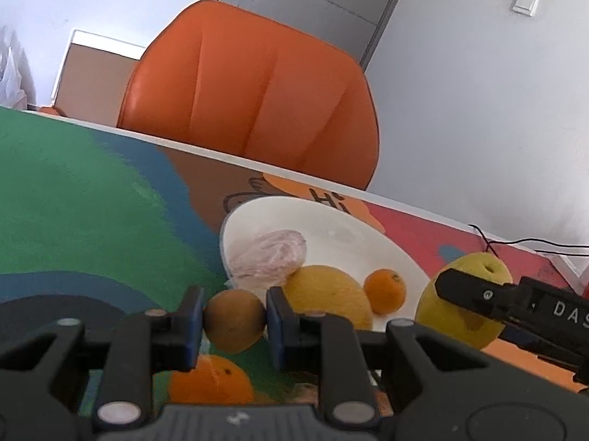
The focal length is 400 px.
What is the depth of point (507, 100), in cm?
102.9
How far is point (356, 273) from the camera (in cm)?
34.5
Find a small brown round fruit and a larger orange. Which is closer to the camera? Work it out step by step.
Small brown round fruit: at (234, 319), depth ~ 12.5 cm
Larger orange: at (212, 383), depth ~ 17.7 cm
Depths: 12.5 < 17.7
Closer to the camera: small brown round fruit
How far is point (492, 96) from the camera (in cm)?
108.9
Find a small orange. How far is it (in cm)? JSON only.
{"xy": [385, 287], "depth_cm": 30.8}
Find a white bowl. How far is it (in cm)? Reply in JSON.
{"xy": [349, 228], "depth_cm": 36.7}
